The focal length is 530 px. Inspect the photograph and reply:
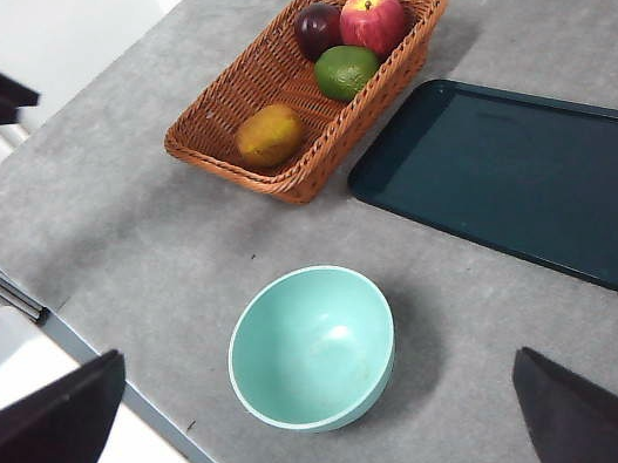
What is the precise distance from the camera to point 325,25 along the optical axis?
57.0cm

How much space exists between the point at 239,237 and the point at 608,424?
0.452 m

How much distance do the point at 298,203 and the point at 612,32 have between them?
0.347 m

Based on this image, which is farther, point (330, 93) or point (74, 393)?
point (330, 93)

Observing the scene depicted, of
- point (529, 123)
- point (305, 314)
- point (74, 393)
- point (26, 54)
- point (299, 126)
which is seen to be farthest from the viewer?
point (26, 54)

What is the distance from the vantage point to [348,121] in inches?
18.72

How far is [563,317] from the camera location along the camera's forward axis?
36.8cm

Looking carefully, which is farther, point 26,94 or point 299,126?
point 299,126

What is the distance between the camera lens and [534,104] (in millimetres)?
486

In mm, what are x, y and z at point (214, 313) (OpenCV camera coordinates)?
(-85, 74, 476)

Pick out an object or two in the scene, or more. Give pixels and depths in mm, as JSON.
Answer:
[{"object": "green fruit", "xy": [346, 72], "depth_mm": 527}, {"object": "dark purple fruit", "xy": [318, 26], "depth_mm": 572}, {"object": "brown wicker basket", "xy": [215, 116], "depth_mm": 586}, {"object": "bowl", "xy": [311, 349], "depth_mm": 415}, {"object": "desk", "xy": [135, 240], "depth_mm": 570}, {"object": "yellowish fruit", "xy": [270, 133], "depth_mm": 520}]

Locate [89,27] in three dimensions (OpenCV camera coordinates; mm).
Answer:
(-576, -537, 1417)

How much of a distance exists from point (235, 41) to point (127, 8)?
88.2cm

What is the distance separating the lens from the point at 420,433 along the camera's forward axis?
0.355 metres

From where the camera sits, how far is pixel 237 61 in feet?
1.948

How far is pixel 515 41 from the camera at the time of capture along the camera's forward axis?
55.2cm

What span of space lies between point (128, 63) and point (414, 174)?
0.538 metres

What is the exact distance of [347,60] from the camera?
53.1 centimetres
